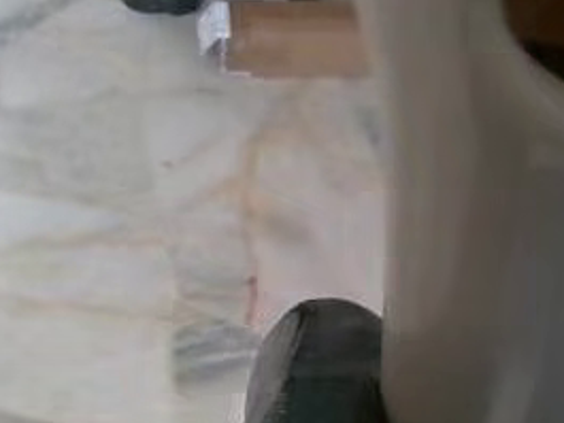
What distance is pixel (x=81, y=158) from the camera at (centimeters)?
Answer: 122.8 cm
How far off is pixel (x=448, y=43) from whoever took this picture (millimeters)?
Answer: 70 mm
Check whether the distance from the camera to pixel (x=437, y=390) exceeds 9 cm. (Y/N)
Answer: N
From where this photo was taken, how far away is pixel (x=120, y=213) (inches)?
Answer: 45.4 in
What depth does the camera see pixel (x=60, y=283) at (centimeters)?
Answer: 106.5 cm
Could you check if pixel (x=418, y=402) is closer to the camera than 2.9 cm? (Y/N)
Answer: N
